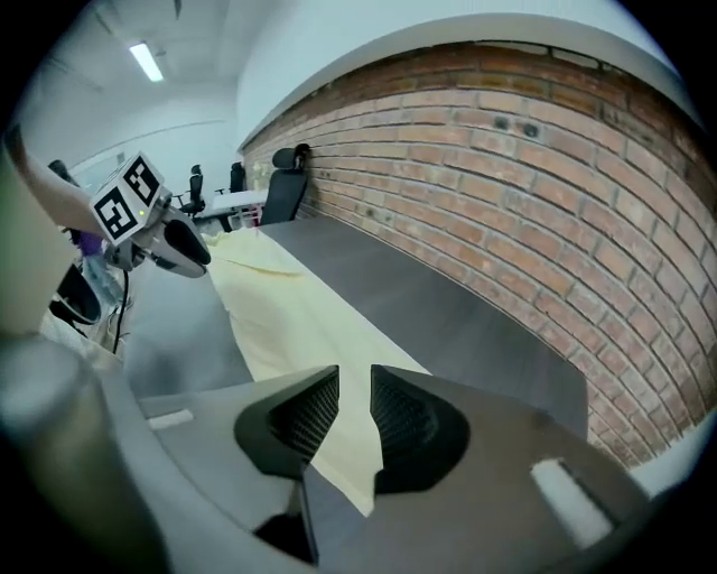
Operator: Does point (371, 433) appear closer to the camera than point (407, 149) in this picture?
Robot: Yes.
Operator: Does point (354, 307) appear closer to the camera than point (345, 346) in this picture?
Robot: No.
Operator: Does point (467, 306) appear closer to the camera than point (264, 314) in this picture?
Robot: No.
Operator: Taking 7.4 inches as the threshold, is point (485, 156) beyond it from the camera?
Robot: Yes.
